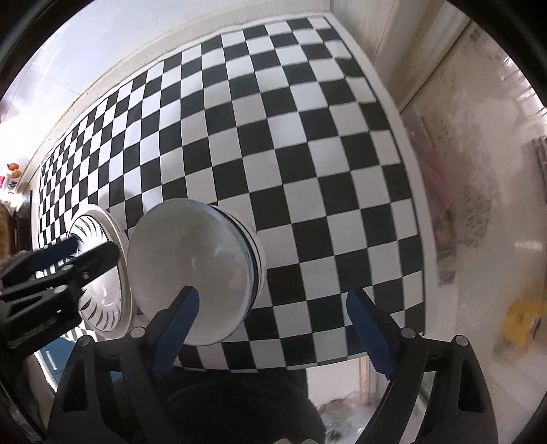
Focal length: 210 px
(1) I'd like to know how much farther pixel column 370, row 229 is than pixel column 188, row 207 from where the camera is. In cm, please.
Solution: Depth difference is 7.1 cm.
(2) Taking depth into account, what's the distance between pixel column 188, row 207 and pixel column 155, row 202? In cm, please.
Solution: That's roughly 14.9 cm.
(3) What's the distance from my viewpoint to pixel column 379, row 163? In cm, please.
Solution: Around 20.6 cm.
(4) How much more remote from the camera is pixel column 292, row 95 than pixel column 218, row 245? In cm, please.
Solution: About 8.4 cm.
